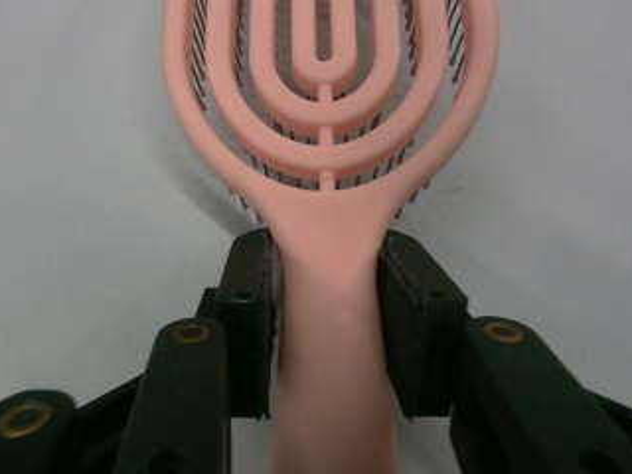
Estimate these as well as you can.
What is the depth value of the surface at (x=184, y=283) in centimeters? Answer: 10.7
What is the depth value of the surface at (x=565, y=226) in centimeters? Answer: 12.0
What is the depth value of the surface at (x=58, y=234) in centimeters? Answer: 10.8
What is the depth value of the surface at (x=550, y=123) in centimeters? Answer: 13.0
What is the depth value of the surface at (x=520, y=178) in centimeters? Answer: 12.3
